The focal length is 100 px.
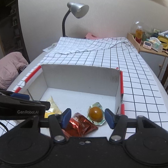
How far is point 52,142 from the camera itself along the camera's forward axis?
5.2 cm

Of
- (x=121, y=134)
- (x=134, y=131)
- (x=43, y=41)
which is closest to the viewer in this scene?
(x=121, y=134)

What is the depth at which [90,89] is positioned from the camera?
33.5 centimetres

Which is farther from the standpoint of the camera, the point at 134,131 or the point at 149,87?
the point at 149,87

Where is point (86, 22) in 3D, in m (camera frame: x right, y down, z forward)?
(0.023, -0.631, 0.848)

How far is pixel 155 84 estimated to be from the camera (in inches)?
14.05

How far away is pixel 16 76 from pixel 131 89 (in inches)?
39.06

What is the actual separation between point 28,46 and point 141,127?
1384 millimetres

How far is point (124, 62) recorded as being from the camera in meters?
0.525

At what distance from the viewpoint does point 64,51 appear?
66.5cm

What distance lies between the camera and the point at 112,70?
27.0cm

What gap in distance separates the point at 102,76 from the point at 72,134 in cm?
18.7

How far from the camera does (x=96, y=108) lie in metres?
0.260

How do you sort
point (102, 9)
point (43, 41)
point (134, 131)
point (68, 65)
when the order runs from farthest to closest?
point (43, 41), point (102, 9), point (68, 65), point (134, 131)

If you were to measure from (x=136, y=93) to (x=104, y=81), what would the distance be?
5.82 inches

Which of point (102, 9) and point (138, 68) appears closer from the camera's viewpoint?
point (138, 68)

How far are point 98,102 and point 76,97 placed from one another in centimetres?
7.9

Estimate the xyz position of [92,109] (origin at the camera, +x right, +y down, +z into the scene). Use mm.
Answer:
(25, 70, 259)

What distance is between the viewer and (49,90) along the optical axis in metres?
0.374

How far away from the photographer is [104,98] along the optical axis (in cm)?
32.6

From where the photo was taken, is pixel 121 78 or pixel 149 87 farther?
pixel 149 87

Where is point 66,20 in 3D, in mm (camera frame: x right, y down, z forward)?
(-196, -673, 855)

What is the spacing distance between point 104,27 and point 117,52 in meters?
0.404
